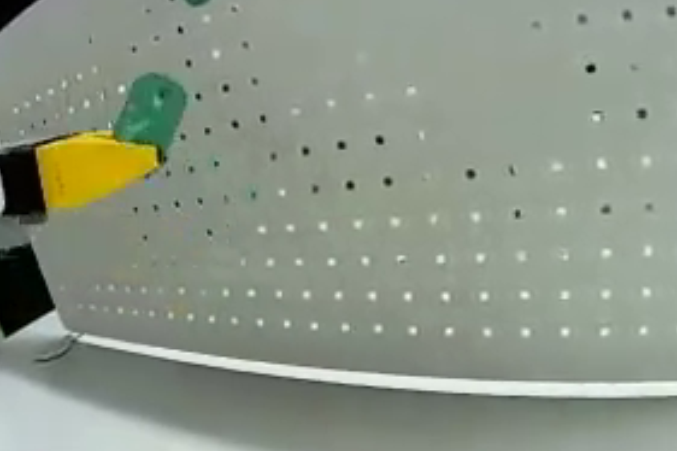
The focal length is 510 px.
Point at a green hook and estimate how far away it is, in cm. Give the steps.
Location: (152, 107)
Endpoints: (137, 143), (167, 74)
Size in pixels = √((167 − 137)² + (143 − 74)²) = 75 px
True size ≈ 3.1 cm
Depth = focal length × true size / size in pixels = 510 × 3.1 / 75 = 21.1 cm
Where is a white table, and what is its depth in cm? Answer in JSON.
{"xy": [290, 444], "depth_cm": 32.7}
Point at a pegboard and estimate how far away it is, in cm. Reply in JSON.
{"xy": [507, 131], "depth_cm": 25.4}
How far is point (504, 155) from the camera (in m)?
0.261
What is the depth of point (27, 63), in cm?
45.6
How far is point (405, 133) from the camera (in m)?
0.287
